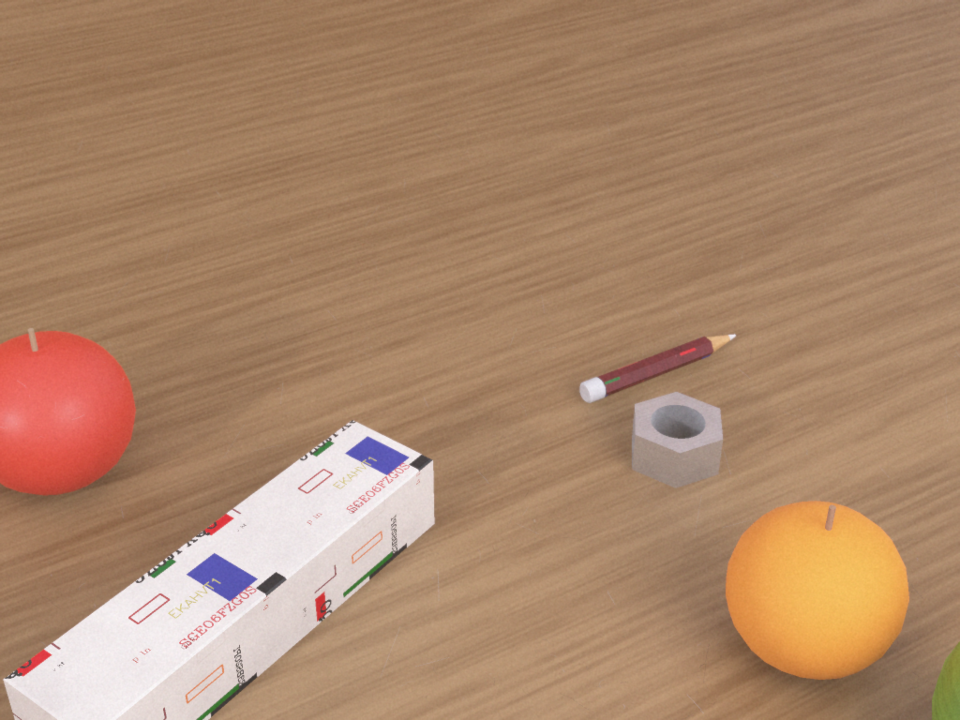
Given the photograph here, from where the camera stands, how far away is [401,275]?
0.758m

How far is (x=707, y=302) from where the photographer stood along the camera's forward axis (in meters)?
0.737

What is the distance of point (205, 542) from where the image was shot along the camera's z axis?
0.532 m

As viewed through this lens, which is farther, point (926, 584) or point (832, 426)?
point (832, 426)

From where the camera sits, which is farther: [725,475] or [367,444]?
[725,475]

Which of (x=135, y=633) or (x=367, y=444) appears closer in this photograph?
(x=135, y=633)

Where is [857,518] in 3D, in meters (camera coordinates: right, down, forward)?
(0.139, 0.058, 0.511)

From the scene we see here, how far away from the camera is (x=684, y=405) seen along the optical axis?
2.069 feet

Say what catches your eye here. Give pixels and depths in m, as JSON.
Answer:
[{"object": "pencil", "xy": [651, 367], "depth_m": 0.674}]

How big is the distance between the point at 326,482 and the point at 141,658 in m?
0.110

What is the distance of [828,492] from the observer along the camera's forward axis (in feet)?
2.012

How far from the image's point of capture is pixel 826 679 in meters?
0.511

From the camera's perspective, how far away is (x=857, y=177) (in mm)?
850

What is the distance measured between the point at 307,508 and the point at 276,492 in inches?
0.65

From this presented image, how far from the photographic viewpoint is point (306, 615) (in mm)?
537

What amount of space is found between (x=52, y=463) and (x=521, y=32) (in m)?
0.578

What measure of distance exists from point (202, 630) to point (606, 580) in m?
0.167

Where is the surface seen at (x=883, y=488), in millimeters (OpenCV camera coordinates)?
(179, 57, 615)
